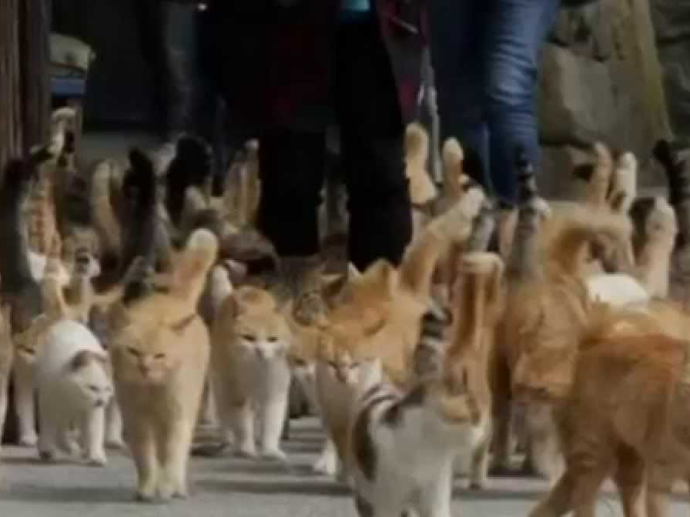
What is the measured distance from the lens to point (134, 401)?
920cm

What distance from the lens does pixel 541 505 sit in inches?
320

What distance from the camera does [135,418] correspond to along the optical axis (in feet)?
30.3

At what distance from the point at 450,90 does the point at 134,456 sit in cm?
302

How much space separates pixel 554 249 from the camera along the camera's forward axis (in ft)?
32.8

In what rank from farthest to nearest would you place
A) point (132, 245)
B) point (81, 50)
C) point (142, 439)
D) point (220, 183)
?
1. point (81, 50)
2. point (220, 183)
3. point (132, 245)
4. point (142, 439)

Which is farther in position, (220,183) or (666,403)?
(220,183)

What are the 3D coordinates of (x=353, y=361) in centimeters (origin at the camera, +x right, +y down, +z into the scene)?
(2, 22, 919)

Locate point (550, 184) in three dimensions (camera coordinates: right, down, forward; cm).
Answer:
(99, -36, 2111)

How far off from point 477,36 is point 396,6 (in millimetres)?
258

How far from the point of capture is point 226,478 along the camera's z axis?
9.98m

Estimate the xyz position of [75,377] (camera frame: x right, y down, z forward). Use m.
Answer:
(-0.63, 0.28, 10.25)

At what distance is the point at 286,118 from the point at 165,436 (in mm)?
2691

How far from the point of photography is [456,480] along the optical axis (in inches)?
379

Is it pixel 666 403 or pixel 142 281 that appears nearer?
pixel 666 403

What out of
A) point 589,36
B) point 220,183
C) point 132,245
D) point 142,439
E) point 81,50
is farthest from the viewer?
point 589,36

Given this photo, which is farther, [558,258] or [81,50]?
[81,50]

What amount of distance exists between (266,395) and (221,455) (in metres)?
0.49

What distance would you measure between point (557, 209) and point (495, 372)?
156 centimetres

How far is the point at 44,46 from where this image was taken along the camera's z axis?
12.4m

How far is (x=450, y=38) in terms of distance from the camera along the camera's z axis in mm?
11793

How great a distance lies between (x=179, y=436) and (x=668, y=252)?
2.00 metres

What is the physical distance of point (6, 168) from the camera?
1091 cm
